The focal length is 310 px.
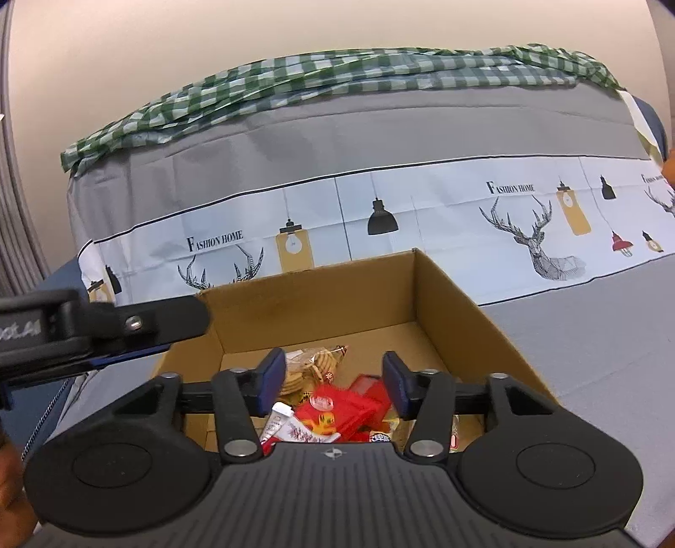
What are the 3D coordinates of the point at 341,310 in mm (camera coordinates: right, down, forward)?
(9, 34, 392)

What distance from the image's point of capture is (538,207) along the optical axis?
54.9cm

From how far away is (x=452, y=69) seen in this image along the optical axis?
0.541 metres

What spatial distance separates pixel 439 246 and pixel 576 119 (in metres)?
0.575

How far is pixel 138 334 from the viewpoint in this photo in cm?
10.0

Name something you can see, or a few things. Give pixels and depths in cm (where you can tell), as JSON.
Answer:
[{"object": "green checked cloth", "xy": [321, 80], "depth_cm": 52.6}, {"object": "open cardboard box", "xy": [321, 299], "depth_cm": 38.2}, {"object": "deer-print band", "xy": [536, 240]}]

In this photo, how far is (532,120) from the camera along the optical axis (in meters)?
0.560

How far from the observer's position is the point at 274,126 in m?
0.542

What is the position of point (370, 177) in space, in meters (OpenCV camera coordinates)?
(0.067, -0.198, 0.565)

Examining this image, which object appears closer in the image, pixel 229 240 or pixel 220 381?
pixel 220 381

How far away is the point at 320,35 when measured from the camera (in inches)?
23.93

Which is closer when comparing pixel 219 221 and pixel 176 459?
pixel 176 459

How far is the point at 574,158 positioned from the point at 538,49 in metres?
0.359

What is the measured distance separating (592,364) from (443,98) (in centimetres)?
56.7

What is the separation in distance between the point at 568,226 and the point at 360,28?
0.687 meters

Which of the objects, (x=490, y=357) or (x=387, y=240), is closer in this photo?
(x=490, y=357)

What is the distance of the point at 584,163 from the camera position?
0.557m

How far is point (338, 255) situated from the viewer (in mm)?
574
